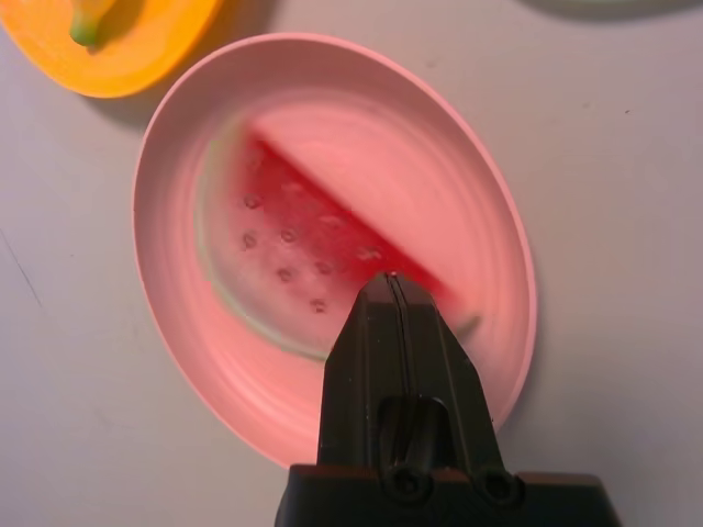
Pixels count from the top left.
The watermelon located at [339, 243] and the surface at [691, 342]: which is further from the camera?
the watermelon located at [339, 243]
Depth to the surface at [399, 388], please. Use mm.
~84 mm
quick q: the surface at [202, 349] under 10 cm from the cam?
no
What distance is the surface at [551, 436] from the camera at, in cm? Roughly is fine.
~18 cm
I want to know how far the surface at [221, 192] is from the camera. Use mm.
~213 mm
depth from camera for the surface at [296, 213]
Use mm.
~197 mm
